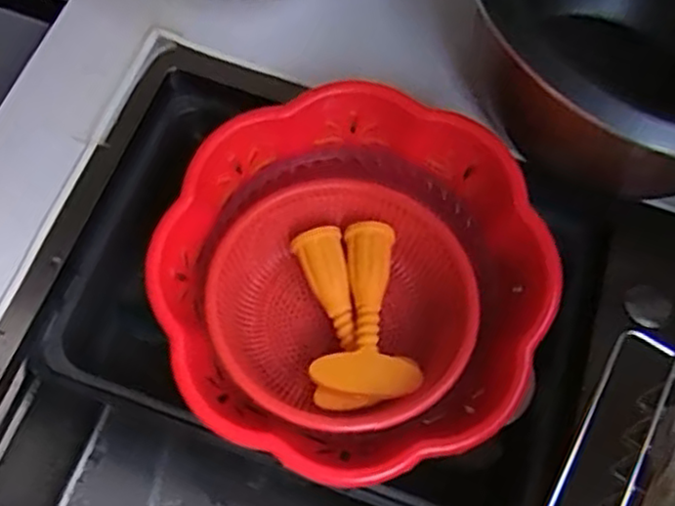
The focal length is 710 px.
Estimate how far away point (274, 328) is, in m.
0.413
